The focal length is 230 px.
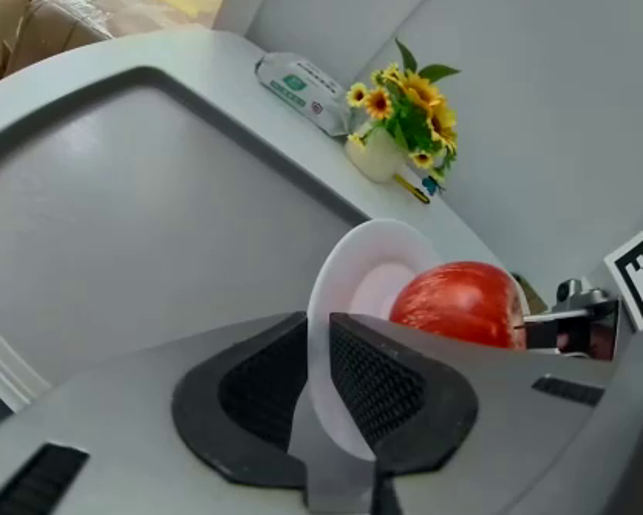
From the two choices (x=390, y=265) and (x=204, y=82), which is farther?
(x=204, y=82)

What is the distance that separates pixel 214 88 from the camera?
9.28 inches

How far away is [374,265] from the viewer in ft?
0.490

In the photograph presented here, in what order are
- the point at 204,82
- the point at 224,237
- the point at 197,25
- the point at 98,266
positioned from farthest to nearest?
1. the point at 197,25
2. the point at 204,82
3. the point at 224,237
4. the point at 98,266

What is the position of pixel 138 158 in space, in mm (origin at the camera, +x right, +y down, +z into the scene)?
(-149, -73, 146)

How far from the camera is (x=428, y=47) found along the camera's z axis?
0.349 m

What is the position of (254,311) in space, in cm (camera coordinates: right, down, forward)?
(-4.8, 4.0, 16.9)

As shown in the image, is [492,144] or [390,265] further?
[492,144]

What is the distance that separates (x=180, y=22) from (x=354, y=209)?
58.5 centimetres

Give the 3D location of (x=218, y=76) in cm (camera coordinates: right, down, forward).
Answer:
(-14.9, -25.1, 24.9)

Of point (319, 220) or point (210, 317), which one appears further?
point (319, 220)

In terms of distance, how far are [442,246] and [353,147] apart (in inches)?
10.09

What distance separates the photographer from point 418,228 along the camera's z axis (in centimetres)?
39.1

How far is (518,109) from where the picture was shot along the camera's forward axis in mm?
400

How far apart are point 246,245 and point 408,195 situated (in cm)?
35.3

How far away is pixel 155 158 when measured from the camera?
0.156 metres

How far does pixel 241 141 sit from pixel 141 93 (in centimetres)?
11.9

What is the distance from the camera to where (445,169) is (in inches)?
12.93

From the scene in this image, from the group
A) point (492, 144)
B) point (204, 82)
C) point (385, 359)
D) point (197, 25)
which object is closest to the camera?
point (385, 359)

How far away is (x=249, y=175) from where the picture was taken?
8.12 inches

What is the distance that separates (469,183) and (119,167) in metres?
0.772

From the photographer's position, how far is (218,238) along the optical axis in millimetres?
171

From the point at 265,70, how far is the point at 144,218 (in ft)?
0.979
